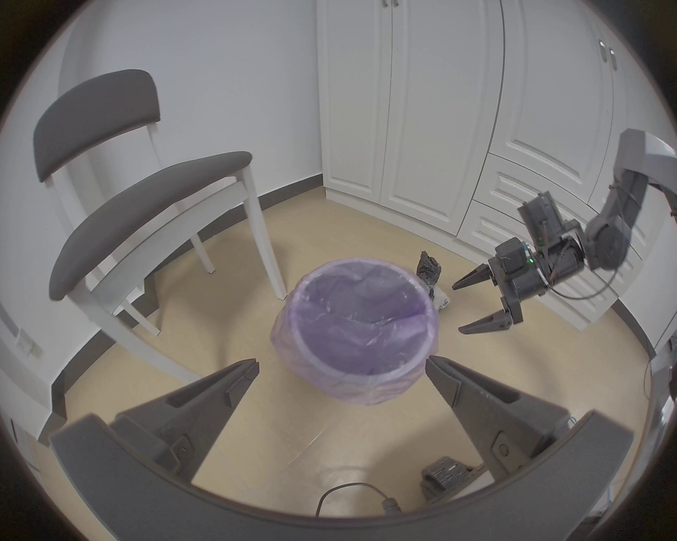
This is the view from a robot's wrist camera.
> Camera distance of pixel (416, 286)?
around 31.9cm
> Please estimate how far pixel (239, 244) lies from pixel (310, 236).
around 34.1cm
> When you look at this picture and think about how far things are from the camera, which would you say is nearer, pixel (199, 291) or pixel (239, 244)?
pixel (199, 291)
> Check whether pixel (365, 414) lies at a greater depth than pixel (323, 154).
no
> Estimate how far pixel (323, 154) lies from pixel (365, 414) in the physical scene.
around 114.1cm
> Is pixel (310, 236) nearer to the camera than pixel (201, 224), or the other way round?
pixel (201, 224)
